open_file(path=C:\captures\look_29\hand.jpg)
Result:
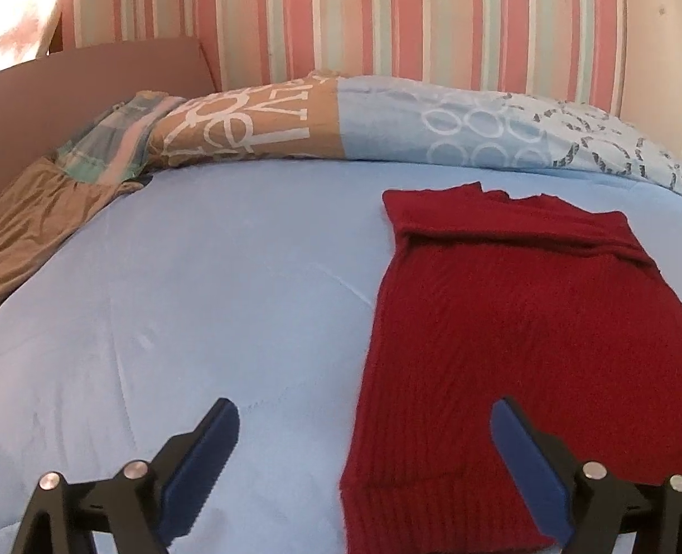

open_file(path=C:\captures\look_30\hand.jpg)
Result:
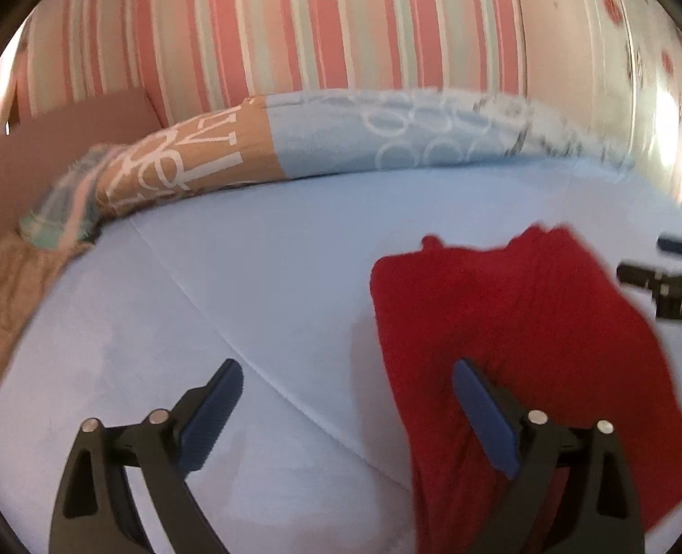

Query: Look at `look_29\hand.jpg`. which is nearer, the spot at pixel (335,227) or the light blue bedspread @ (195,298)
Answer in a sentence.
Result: The light blue bedspread @ (195,298) is closest.
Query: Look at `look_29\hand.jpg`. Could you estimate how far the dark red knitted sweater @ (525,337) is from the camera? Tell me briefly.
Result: Around 26.4 cm.
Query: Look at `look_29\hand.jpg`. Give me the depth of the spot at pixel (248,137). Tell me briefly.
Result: 78.2 cm, roughly.
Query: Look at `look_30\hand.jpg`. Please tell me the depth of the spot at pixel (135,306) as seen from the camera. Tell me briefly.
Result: 27.4 cm from the camera.
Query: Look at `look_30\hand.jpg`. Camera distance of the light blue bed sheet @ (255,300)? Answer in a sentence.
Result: I'd estimate 26.2 cm.
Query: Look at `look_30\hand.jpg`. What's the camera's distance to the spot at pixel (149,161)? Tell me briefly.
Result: Around 50.8 cm.
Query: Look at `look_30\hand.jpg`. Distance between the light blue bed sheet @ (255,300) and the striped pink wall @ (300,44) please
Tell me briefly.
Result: Estimated: 145.4 cm.
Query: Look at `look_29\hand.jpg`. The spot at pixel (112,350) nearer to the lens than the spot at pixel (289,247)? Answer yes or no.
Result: yes
